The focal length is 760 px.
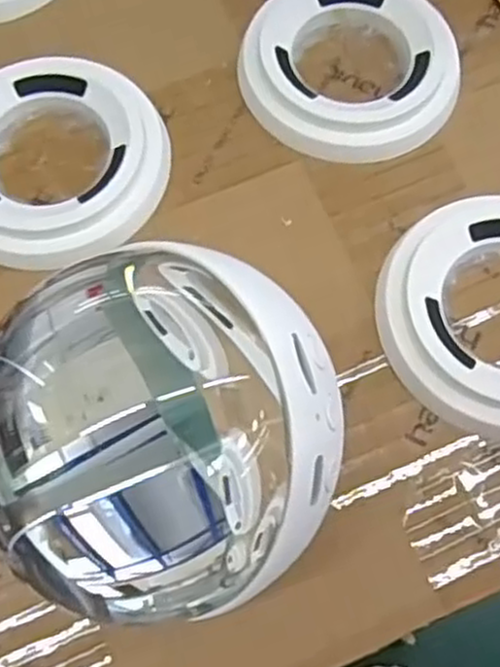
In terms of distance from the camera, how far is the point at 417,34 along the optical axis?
0.796 ft

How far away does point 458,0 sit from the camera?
10.22 inches

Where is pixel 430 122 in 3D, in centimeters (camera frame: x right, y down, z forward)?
(5.8, -6.7, 23.6)

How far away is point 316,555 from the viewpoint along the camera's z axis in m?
0.192

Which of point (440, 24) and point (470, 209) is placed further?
point (440, 24)

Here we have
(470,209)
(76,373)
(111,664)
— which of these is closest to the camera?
(76,373)

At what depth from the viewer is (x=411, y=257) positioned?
0.215m

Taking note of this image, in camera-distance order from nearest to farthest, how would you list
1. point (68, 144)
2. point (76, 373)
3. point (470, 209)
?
point (76, 373) → point (470, 209) → point (68, 144)

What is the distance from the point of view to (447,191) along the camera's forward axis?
0.234 meters

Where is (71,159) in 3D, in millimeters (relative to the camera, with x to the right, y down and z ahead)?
(-57, -55, 240)

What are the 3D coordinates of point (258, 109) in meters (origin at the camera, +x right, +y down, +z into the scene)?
(0.003, -0.073, 0.242)

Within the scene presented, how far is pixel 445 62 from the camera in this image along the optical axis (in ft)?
0.788

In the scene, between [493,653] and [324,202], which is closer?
[493,653]

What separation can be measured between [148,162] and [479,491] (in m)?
0.134

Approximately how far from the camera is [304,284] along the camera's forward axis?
0.733 ft

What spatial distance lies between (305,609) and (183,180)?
12.9 cm

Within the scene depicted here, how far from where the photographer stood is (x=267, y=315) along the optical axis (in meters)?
0.146

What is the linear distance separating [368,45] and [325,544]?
0.540 ft

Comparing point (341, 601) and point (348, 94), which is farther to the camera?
point (348, 94)

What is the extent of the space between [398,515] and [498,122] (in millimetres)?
132

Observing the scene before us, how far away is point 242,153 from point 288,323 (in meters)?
0.109

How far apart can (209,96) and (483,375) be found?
12.6cm

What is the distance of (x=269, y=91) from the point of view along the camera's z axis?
0.779ft
